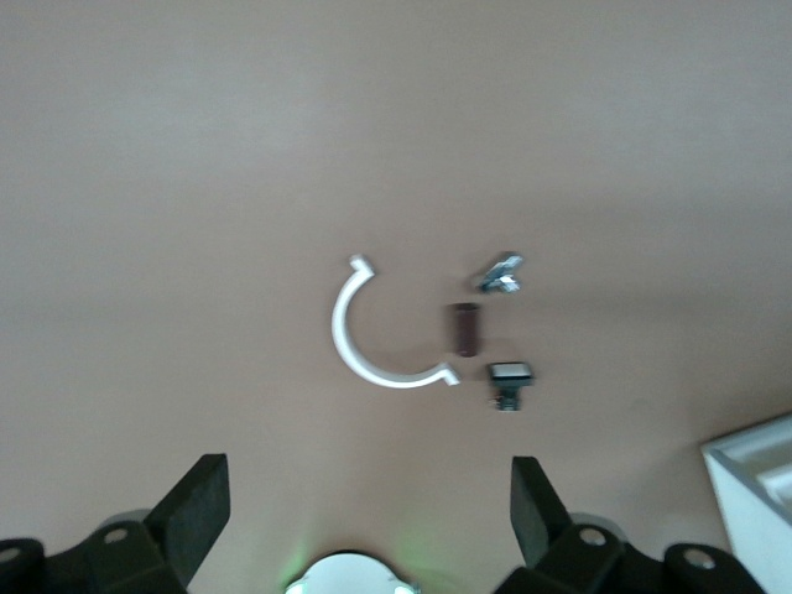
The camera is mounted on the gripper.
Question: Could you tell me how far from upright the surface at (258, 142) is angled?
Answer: 90°

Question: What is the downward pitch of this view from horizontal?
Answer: 73°

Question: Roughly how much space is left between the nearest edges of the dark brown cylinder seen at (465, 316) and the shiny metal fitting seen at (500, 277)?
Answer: 1.6 centimeters

